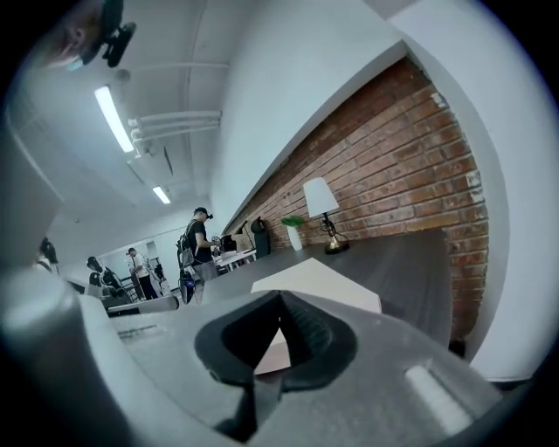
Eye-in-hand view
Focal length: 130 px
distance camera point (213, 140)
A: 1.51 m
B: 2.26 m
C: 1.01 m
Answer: B
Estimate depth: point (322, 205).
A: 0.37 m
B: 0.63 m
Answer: B
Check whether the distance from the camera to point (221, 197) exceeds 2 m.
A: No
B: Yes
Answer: B
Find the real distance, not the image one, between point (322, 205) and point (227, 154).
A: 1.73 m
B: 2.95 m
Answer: A
